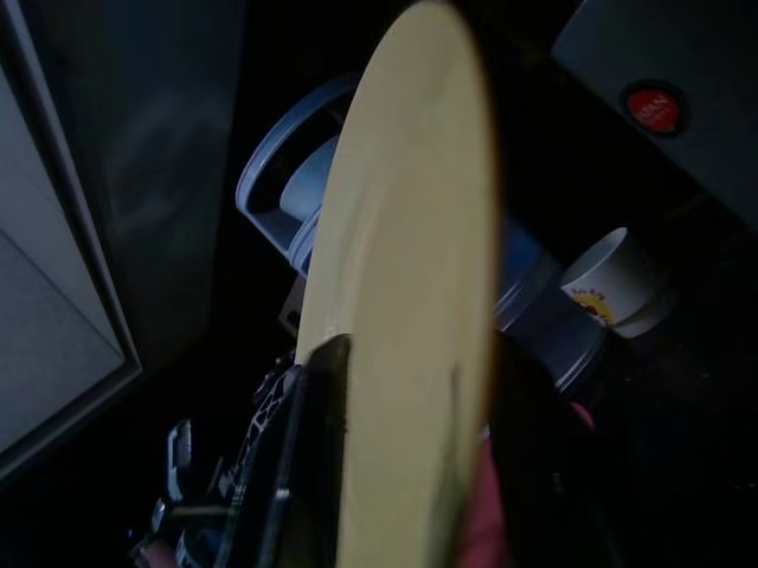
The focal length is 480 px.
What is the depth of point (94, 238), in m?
0.68
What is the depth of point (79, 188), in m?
0.57
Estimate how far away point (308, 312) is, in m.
0.24
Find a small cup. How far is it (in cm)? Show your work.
Position in the image: (614, 281)
Endpoints: (590, 314), (651, 263)
Apparent size = sqrt((651 - 590)^2 + (314 - 263)^2) = 80 px
True size: about 7.3 cm
Depth = focal length * true size / apparent size = 480 * 7.3 / 80 = 43.8 cm
